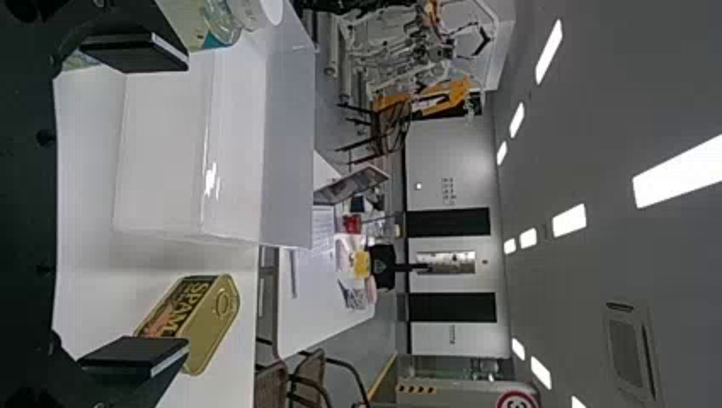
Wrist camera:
Comparing the point at (661, 48) and the point at (65, 92), the more distant object is the point at (661, 48).
In the comparison between the point at (600, 96) and the point at (295, 150), the closer to the camera is the point at (295, 150).
The photo places the point at (108, 339) at a depth of 30.2 cm.
The straight-line distance between the point at (600, 96) and the point at (661, 48) is 84.0 cm.
The point at (664, 123) lies at a distance from the point at (280, 182) of about 308.7 cm.
The distance of the point at (108, 339) from the point at (65, 92) is about 19.9 cm.
The photo places the point at (280, 182) at a depth of 57.2 cm.
